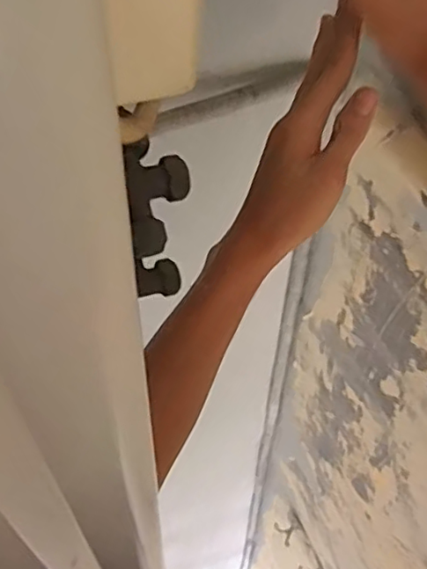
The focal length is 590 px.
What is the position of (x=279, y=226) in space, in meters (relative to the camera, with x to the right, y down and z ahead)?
(0.043, -0.036, 0.385)

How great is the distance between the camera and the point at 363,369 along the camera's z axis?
0.67 meters

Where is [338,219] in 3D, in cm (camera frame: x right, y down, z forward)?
(13.4, -6.8, 63.7)

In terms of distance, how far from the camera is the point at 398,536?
2.232 feet

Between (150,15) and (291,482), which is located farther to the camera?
(291,482)

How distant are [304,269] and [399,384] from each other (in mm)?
201

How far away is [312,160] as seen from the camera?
376mm

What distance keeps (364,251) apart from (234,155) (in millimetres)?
171

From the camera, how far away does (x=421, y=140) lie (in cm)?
46.5

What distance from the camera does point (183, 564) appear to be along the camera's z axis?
5.767ft

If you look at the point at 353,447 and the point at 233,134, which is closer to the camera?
the point at 233,134

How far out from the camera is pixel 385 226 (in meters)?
0.55

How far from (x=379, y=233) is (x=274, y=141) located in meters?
0.21

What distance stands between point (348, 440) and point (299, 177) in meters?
0.48

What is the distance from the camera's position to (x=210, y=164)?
20.78 inches

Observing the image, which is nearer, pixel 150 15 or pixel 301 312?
pixel 150 15

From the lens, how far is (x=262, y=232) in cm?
38.7

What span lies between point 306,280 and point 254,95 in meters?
0.29

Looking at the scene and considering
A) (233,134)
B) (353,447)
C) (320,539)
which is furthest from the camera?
(320,539)

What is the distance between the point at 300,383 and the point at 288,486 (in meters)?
0.33

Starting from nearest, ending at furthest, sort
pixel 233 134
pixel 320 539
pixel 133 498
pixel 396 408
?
pixel 133 498, pixel 233 134, pixel 396 408, pixel 320 539

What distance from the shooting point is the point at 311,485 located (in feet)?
3.16

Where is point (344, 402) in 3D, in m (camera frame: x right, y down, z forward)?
(0.171, 0.154, 0.750)
